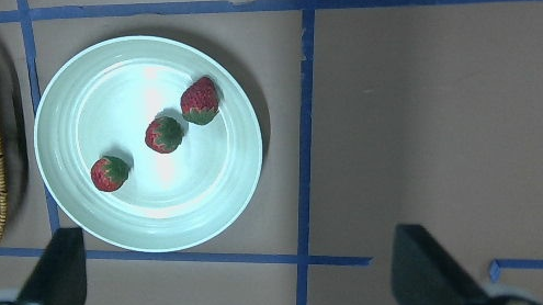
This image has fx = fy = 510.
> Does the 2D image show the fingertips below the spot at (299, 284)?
no
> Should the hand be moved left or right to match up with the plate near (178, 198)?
left
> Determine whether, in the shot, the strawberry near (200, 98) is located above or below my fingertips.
above
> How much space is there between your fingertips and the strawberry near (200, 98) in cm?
25.2 cm
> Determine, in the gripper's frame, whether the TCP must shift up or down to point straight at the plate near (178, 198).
down
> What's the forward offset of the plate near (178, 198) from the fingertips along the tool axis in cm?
29.5 cm
